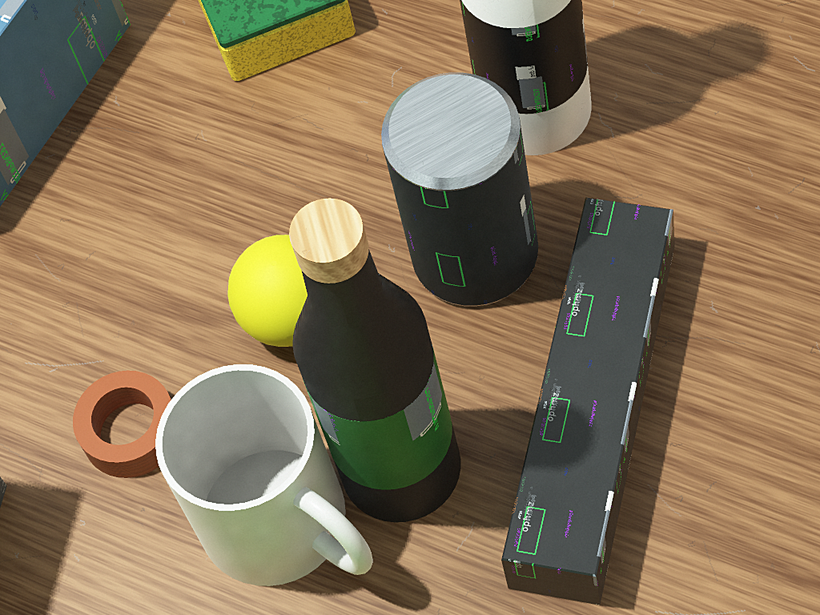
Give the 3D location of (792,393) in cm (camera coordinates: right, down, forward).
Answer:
(18.8, 4.2, 106.0)

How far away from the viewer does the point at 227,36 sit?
1.160 metres

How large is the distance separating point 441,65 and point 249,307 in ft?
0.650

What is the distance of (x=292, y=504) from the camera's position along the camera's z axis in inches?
38.70

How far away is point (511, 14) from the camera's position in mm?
1035

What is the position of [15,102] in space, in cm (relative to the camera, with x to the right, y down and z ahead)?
(-20.9, -10.9, 114.4)

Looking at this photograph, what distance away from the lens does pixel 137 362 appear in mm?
1115

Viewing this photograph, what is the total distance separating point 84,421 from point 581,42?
1.033 feet

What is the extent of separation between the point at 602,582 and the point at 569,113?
0.254m

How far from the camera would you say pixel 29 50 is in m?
1.137

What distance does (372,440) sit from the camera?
970 mm

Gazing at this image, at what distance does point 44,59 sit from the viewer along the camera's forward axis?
1.153 metres

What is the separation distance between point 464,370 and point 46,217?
250 mm

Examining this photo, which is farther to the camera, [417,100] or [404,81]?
[404,81]

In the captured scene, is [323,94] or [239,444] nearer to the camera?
[239,444]

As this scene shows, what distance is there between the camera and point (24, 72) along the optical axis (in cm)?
114.1

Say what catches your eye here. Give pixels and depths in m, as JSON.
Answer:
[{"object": "can", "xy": [462, 187], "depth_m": 1.001}]
